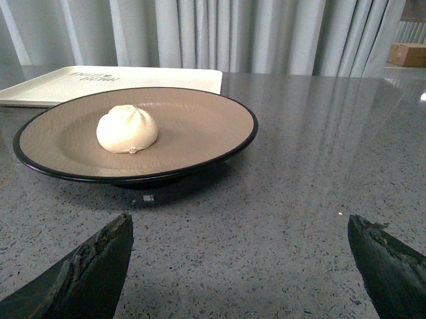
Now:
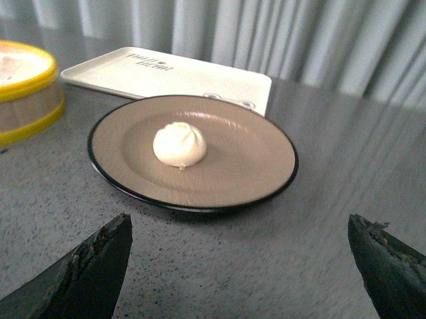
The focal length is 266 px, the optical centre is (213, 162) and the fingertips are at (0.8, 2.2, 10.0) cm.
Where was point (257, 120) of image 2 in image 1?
[210, 98]
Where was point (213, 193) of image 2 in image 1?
[169, 165]
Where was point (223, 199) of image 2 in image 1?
[180, 166]
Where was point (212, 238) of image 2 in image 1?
[178, 217]
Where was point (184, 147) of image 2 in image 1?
[130, 127]
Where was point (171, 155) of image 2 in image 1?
[118, 140]
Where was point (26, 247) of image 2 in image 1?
out of view
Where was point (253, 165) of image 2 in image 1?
[211, 136]
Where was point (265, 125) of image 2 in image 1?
[218, 100]
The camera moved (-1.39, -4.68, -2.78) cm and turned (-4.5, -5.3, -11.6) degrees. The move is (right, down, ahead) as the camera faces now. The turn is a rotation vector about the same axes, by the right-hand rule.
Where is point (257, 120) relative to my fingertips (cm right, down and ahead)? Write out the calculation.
Same point in image 1: (210, 98)
Lens distortion: small
Without the rotation = (210, 98) rotated by (4.5, 5.3, 11.6) degrees = (250, 78)
Parallax in y = 78 - 120 = -42 px
Pixels from centre = 78 - 162 = -84 px
Depth = (focal length * move down - pixels from centre * move ahead) / parallax = (266 * (-4.68) - (-84) * (-2.78)) / (-42) = (-1244.88 - 233.52) / (-42) = -1478.4 / (-42) = 35.2 cm
Right of the camera = (x - centre x) * depth / focal length = (257 - 213) * 35.2 / 266 = 5.8 cm
Down from the camera = (y - centre y) * depth / focal length = (120 - 162) * 35.2 / 266 = -5.6 cm
Offset = (right, down, depth) - fingertips = (5.8, -5.6, 35.2) - (0.8, 2.2, 10.0) = (5.0, -7.8, 25.2) cm
If I closed now, would that point be between the fingertips? no
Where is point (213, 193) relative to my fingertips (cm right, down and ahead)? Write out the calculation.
Same point in image 1: (169, 165)
Lens distortion: small
Without the rotation = (169, 165) rotated by (4.5, 5.3, 11.6) degrees = (196, 138)
Parallax in y = 138 - 193 = -55 px
Pixels from centre = 138 - 162 = -24 px
Depth = (focal length * move down - pixels from centre * move ahead) / parallax = (266 * (-4.68) - (-24) * (-2.78)) / (-55) = (-1244.88 - 66.72) / (-55) = -1311.6 / (-55) = 23.8 cm
Right of the camera = (x - centre x) * depth / focal length = (213 - 213) * 23.8 / 266 = 0.0 cm
Down from the camera = (y - centre y) * depth / focal length = (193 - 162) * 23.8 / 266 = 2.8 cm
Offset = (right, down, depth) - fingertips = (0.0, 2.8, 23.8) - (0.8, 2.2, 10.0) = (-0.8, 0.6, 13.8) cm
If I closed now, would that point be between the fingertips? no
